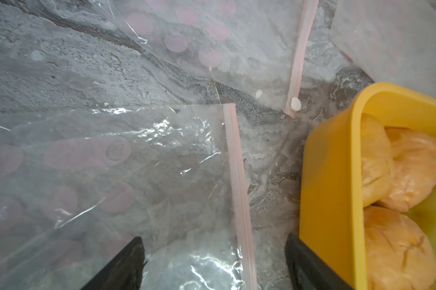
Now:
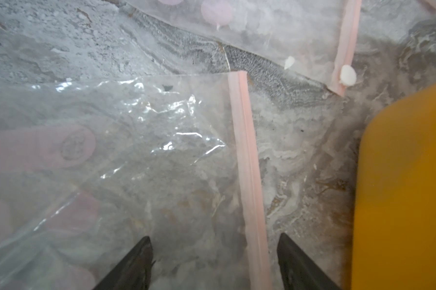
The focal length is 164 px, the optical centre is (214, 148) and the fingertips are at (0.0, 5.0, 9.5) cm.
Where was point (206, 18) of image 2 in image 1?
[202, 62]
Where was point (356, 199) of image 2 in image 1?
[301, 185]
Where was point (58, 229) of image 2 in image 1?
[105, 208]
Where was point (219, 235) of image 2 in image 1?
[214, 210]
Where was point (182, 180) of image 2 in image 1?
[189, 174]
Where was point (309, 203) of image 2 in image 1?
[273, 189]
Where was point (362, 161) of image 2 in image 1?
[304, 160]
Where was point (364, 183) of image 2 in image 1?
[304, 173]
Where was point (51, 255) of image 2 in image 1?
[100, 226]
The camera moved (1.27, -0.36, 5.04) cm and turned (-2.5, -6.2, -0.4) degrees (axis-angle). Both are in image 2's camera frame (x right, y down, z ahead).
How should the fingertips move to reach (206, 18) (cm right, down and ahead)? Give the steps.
Match in image 1: (202, 62)
Lens distortion: small
Without the rotation = (202, 62) rotated by (2.5, 6.2, 0.4) degrees = (220, 53)
Parallax in y = 53 − 18 = 35 px
Pixels from centre = 53 − 148 = -95 px
Depth = (focal length × move down − pixels from centre × move ahead) / parallax = (164 × (-0.36) − (-95) × 5.04) / 35 = (-59.04 − (-478.8)) / 35 = 419.76 / 35 = 12.0 cm
Right of the camera ≈ -0.6 cm
Down from the camera ≈ -9.0 cm
Offset = (right, down, depth) − fingertips = (-0.6, -9.0, 12.0) − (0.0, 5.0, 9.5) = (-0.6, -14.0, 2.5) cm
Between the fingers? no
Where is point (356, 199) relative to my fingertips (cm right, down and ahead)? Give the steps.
Match in image 1: (301, 185)
Lens distortion: small
Without the rotation = (301, 185) rotated by (2.5, 6.2, 0.4) degrees = (324, 180)
Parallax in x = 324 − 356 = -32 px
Pixels from centre = 324 − 214 = 110 px
Depth = (focal length × move right − pixels from centre × move ahead) / parallax = (164 × 1.27 − 110 × 5.04) / (-32) = (208.28 − 554.4) / (-32) = -346.12 / (-32) = 10.8 cm
Right of the camera ≈ 9.4 cm
Down from the camera ≈ 3.1 cm
Offset = (right, down, depth) − fingertips = (9.4, 3.1, 10.8) − (0.0, 5.0, 9.5) = (9.4, -1.9, 1.3) cm
Between the fingers? no
